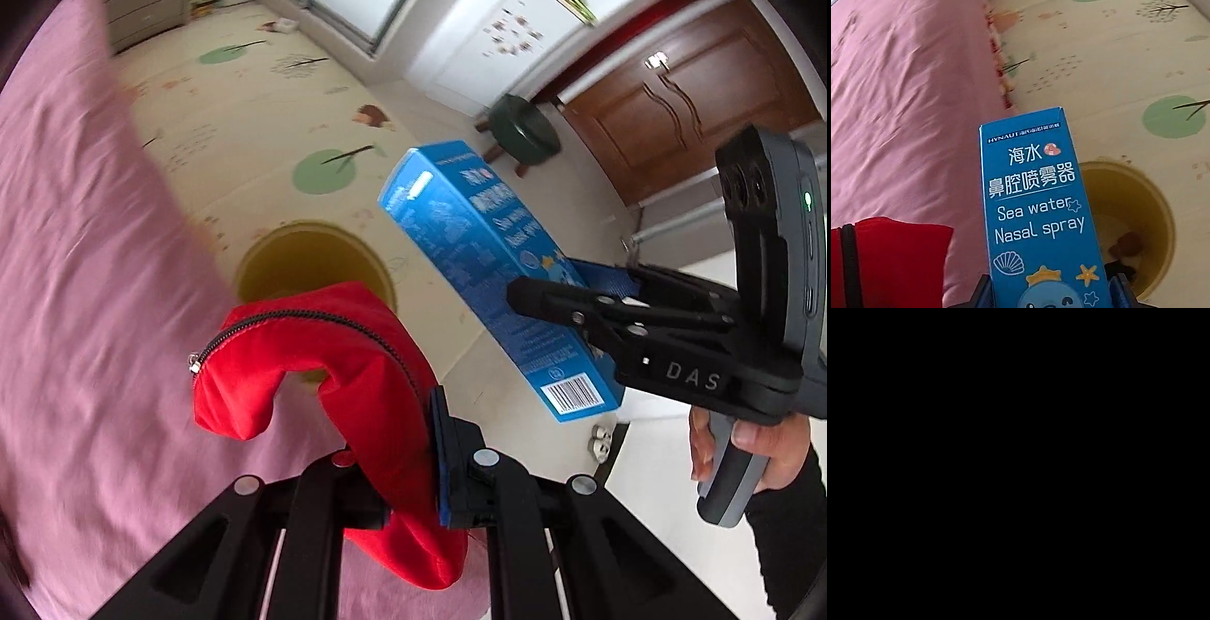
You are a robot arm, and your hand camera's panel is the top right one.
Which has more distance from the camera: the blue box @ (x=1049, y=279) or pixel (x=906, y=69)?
Pixel (x=906, y=69)

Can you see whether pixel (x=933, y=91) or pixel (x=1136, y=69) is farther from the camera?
Pixel (x=1136, y=69)

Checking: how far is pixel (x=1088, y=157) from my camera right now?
838 mm

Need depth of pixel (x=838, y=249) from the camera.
126 mm

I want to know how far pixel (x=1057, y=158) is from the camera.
135 mm

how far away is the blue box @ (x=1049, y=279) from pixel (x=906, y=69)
456 mm

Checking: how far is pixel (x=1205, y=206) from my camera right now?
665 mm

